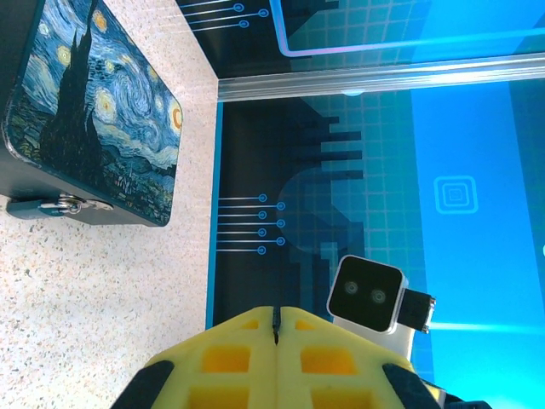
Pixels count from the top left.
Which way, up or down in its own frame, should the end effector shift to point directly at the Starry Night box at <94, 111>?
up
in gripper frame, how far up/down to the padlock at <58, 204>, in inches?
down 1.2 in
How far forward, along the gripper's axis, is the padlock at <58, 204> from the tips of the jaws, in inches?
about 5.2 in
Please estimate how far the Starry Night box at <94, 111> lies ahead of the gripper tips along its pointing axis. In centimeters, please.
about 14.6 cm
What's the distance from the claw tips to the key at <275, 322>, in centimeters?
about 1.5 cm
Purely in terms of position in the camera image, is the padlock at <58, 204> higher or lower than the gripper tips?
higher
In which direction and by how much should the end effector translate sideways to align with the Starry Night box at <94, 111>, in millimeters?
left 118 mm
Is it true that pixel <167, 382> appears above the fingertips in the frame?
no
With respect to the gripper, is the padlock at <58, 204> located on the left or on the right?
left
